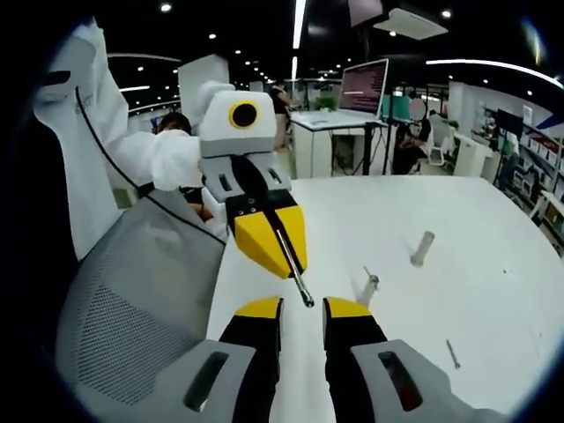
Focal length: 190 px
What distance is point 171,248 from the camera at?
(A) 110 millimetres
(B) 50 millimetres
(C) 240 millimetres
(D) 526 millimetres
(C) 240 millimetres

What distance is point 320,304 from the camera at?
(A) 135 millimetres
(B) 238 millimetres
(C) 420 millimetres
(B) 238 millimetres

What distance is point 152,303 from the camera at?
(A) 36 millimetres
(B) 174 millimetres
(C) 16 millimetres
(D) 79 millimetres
(B) 174 millimetres

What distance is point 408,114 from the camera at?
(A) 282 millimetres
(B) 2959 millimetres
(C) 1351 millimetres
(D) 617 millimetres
(C) 1351 millimetres

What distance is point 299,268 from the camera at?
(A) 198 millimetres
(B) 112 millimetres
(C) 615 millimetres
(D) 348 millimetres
(B) 112 millimetres

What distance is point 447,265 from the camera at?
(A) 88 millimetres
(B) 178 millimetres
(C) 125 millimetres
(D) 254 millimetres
(D) 254 millimetres

